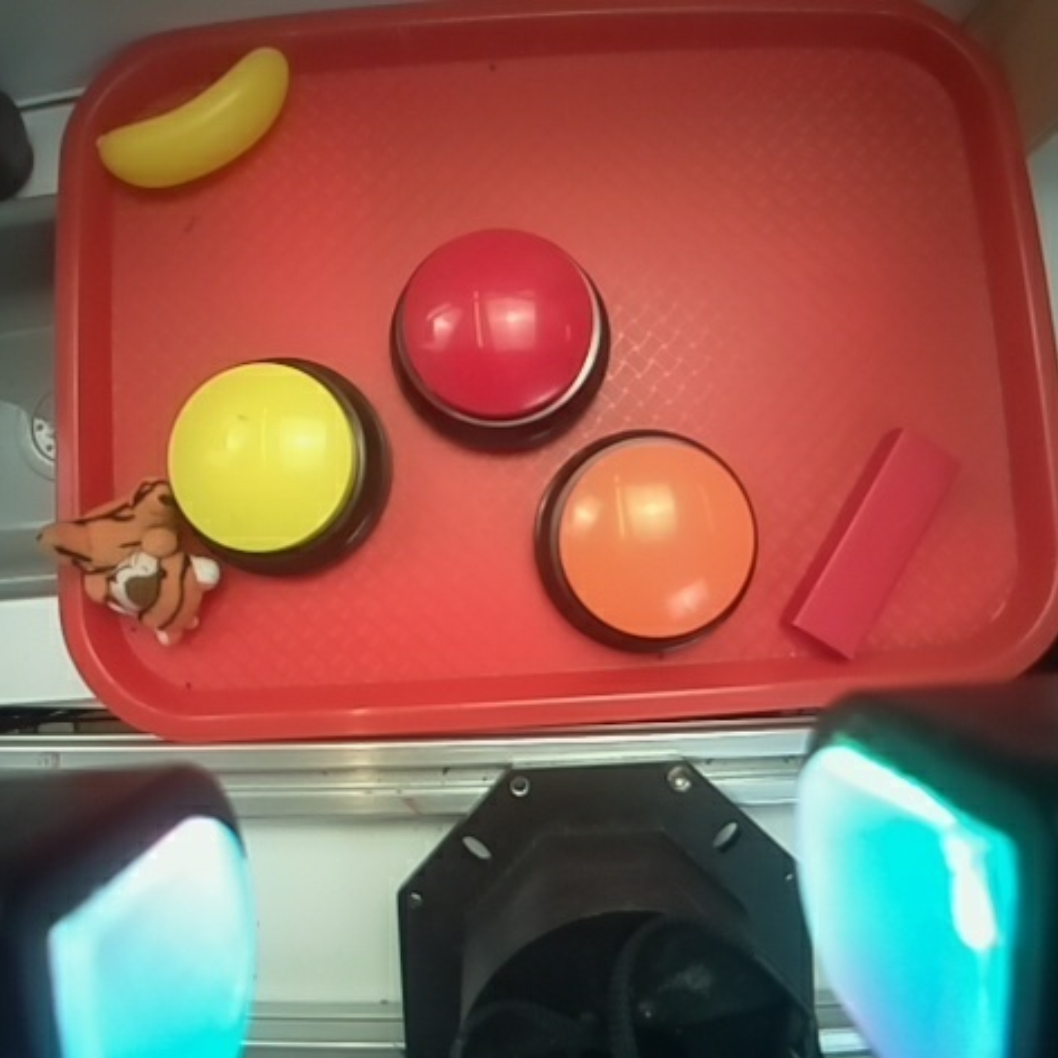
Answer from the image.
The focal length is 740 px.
The longest side of the banana at pixel x=193, y=119 is approximately 9 cm.
The real width of the banana at pixel x=193, y=119 is roughly 3 cm.
The direct distance between the red tray at pixel x=792, y=202 and the banana at pixel x=193, y=119 works out to 27 cm.
